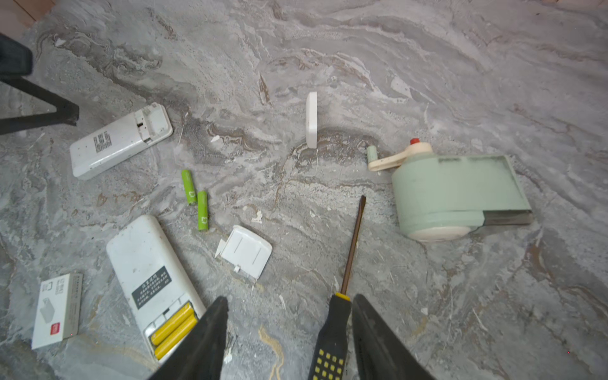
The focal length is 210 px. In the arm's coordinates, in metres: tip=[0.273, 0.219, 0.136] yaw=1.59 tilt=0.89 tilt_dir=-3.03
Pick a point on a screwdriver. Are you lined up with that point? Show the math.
Screwdriver: pixel (330, 339)
Spot straight below the gripper: (301, 296)
Offset right in the image: about 0.023 m
Offset up in the image: about -0.029 m
Image right, in the arm's axes = (cos(yaw), sin(yaw)) = (cos(1.59), sin(1.59)) = (-0.019, 1.000)
Image up, in the arm's axes = (-sin(yaw), cos(yaw)) = (-1.000, -0.019)
Move = offset right * image right + offset up * image up = 0.023 * (-0.019, 1.000) + (-0.029) * (-1.000, -0.019) = (0.029, 0.024) m
Goal = tip + move = (0.273, 0.219) + (0.029, 0.024) = (0.302, 0.243) m
Distance to move = sqrt(0.029^2 + 0.024^2) = 0.038 m
Lined up (within 0.02 m)? 0.038 >= 0.02, so no
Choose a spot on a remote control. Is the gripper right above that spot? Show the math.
Remote control: pixel (148, 263)
Spot straight below the gripper: (301, 296)
Offset right in the image: about -0.151 m
Offset up in the image: about 0.030 m
Image right, in the arm's axes = (cos(yaw), sin(yaw)) = (cos(1.59), sin(1.59)) = (-0.019, 1.000)
Image up, in the arm's axes = (-sin(yaw), cos(yaw)) = (-1.000, -0.019)
Move = offset right * image right + offset up * image up = -0.151 * (-0.019, 1.000) + 0.030 * (-1.000, -0.019) = (-0.027, -0.152) m
Goal = tip + move = (0.273, 0.219) + (-0.027, -0.152) = (0.246, 0.067) m
Distance to move = sqrt((-0.027)^2 + (-0.152)^2) = 0.154 m
Lined up (within 0.02 m)? 0.154 >= 0.02, so no
